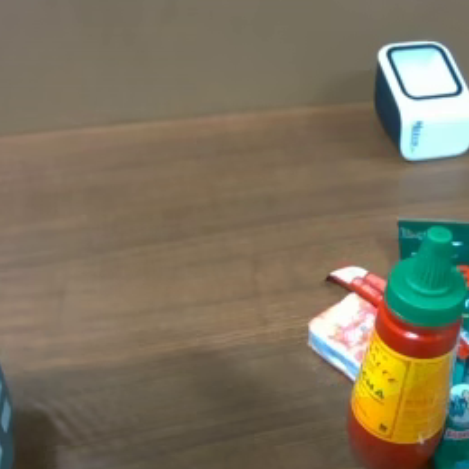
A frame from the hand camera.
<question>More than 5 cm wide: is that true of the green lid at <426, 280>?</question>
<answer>No.</answer>
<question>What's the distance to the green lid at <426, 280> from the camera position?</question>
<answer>Around 28.7 cm.</answer>
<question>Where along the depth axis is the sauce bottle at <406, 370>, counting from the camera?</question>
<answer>Around 31.3 cm.</answer>
